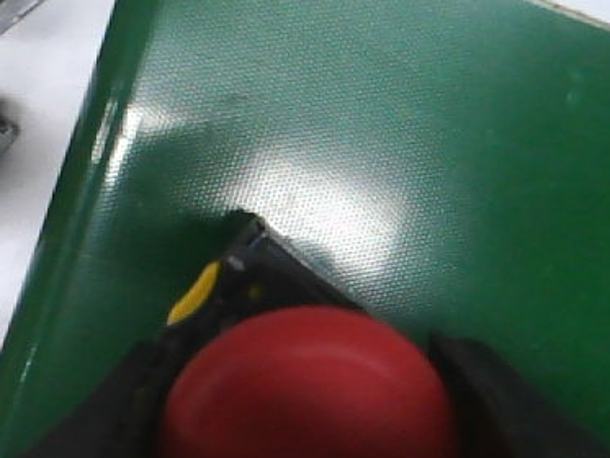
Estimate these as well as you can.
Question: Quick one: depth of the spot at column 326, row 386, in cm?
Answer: 10.0

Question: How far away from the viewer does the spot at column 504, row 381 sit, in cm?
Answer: 10.6

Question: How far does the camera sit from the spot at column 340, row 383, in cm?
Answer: 10.0

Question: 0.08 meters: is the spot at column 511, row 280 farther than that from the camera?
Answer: Yep.

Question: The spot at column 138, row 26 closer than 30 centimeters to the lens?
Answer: Yep.

